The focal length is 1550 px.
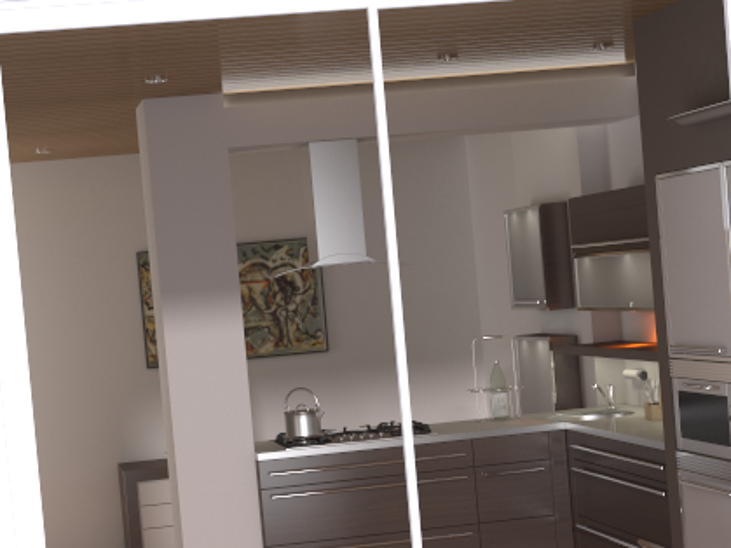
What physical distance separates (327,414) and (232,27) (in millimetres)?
5372

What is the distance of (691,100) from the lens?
628cm

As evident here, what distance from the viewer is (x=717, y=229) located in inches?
243

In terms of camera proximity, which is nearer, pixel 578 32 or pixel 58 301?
pixel 578 32

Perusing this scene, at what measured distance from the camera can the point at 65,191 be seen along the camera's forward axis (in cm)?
1040

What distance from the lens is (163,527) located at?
32.7 feet

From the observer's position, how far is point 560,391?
885cm

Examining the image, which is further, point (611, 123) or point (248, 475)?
point (611, 123)

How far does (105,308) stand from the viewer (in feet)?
34.3

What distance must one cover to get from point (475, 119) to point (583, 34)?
1.14m

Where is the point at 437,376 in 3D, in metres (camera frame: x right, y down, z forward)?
(0.50, 0.72, 10.99)

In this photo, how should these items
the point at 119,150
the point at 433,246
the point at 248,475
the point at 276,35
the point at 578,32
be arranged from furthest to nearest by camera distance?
the point at 433,246, the point at 119,150, the point at 248,475, the point at 578,32, the point at 276,35

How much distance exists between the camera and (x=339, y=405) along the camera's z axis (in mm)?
10818

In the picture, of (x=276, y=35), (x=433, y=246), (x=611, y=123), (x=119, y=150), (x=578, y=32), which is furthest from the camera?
(x=433, y=246)

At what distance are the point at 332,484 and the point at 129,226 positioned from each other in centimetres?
342

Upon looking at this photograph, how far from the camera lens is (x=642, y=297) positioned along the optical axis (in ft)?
24.9

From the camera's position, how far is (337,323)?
10.8 m

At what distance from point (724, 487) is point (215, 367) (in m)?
2.60

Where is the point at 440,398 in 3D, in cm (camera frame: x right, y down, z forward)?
(52, 88, 1099)

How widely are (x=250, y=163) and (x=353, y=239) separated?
9.63 feet

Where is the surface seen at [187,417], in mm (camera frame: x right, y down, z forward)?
(-882, 714, 7627)

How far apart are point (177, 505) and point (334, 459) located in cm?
83
